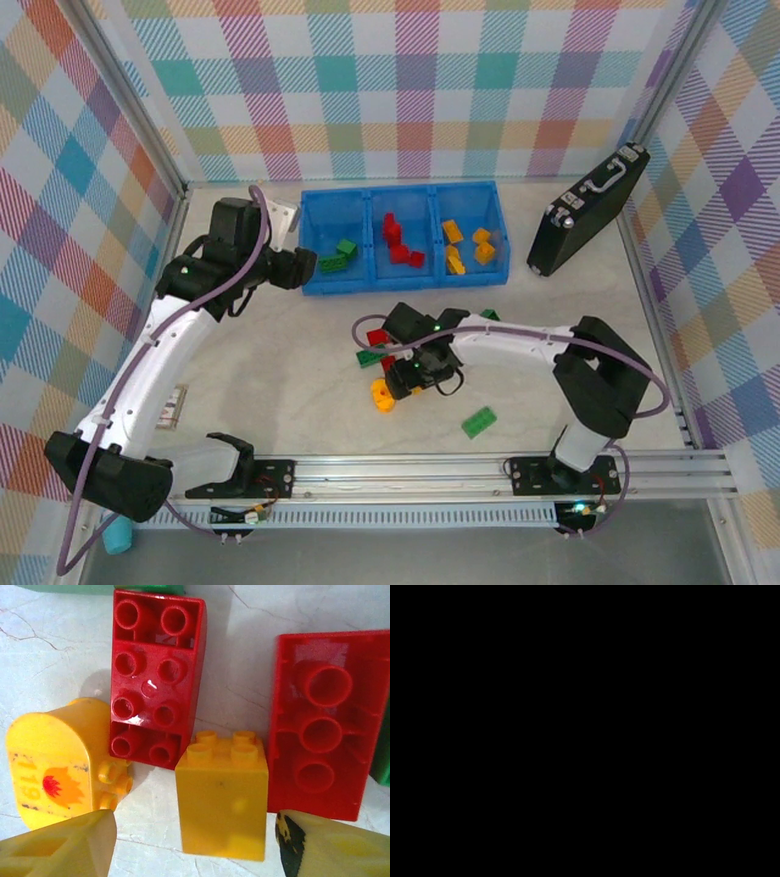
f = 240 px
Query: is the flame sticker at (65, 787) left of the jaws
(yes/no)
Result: yes
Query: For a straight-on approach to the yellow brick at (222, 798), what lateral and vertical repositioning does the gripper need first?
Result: right 0.9 cm, up 1.5 cm
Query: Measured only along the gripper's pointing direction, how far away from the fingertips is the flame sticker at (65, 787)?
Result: 0.9 cm
